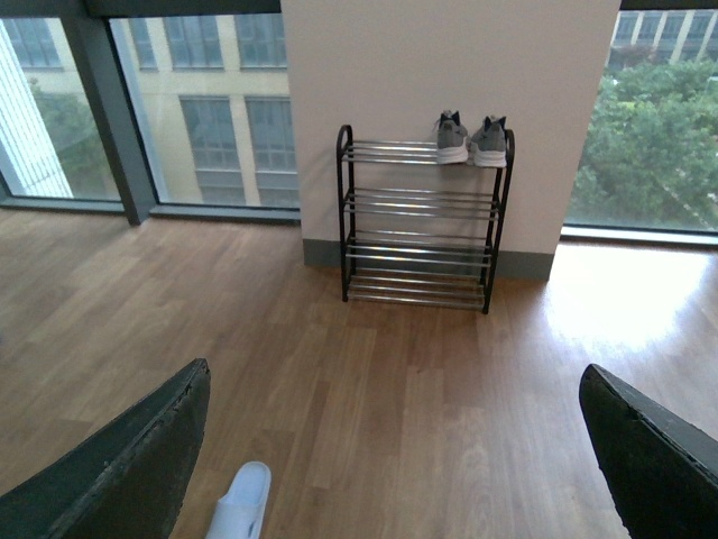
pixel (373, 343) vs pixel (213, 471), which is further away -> Pixel (373, 343)
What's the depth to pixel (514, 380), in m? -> 1.13 m
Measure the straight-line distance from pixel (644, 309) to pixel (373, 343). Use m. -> 0.87 m
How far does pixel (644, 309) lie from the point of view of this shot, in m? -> 1.38 m
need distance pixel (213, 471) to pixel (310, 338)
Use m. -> 0.44 m
